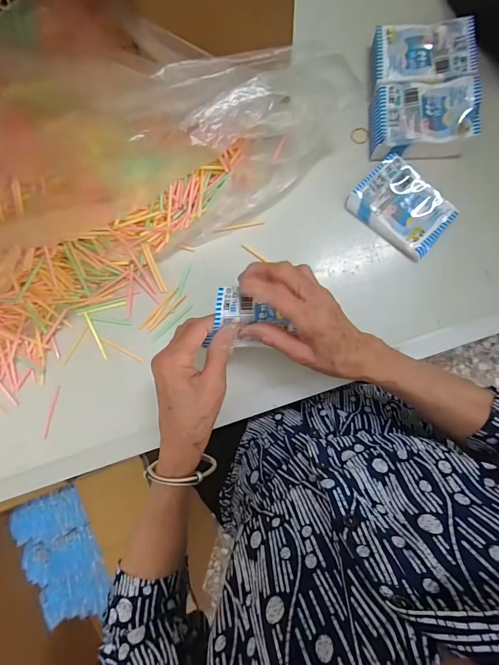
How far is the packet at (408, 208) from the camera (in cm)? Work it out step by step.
Edge pixels: (363, 178), (438, 239)
Actual size ≈ 11.1 cm
Size in the image = √((438 - 363)² + (239 - 178)²) = 97 px
Focal length ≈ 340 px
Depth = focal length × actual size / size in the image = 340 × 11.1 / 97 = 38.9 cm
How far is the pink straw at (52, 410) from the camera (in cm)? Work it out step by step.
Edge pixels: (58, 386), (44, 439)
Actual size ≈ 6.6 cm
Size in the image = √((58 - 44)² + (439 - 386)²) = 55 px
Depth = focal length × actual size / size in the image = 340 × 6.6 / 55 = 40.8 cm
